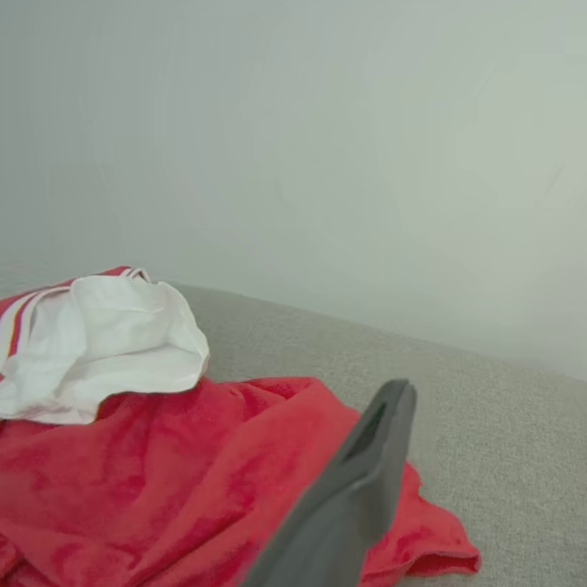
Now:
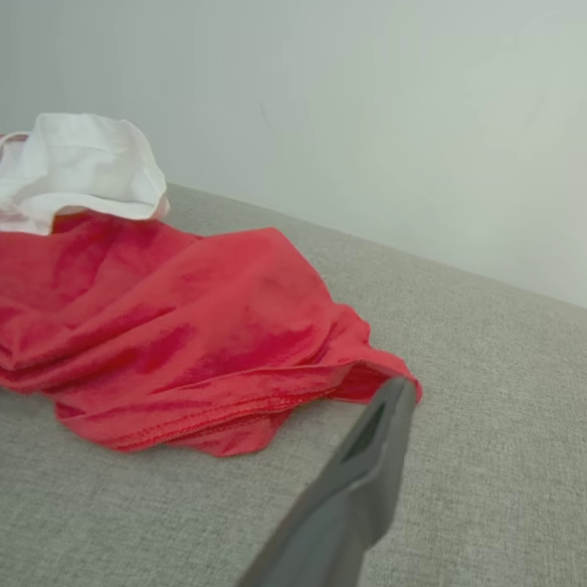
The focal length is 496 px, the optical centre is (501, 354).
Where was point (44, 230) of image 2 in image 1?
[88, 418]
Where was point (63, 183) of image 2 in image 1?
[102, 348]
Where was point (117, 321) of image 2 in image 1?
[178, 544]
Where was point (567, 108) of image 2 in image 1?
[586, 176]
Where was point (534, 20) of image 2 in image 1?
[551, 94]
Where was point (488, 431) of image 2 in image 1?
out of view
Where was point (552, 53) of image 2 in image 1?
[570, 125]
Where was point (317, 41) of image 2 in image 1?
[334, 123]
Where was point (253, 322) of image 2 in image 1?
hidden
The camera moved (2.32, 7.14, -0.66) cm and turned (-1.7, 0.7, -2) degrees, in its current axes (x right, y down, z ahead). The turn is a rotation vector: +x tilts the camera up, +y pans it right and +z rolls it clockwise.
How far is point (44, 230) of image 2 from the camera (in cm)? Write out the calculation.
In image 1: (88, 418)
Lens distortion: too large to triangulate
Depth by eye ≈ 21.6 cm
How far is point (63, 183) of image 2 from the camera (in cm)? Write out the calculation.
In image 1: (102, 348)
Lens distortion: too large to triangulate
Depth by eye ≈ 23.4 cm
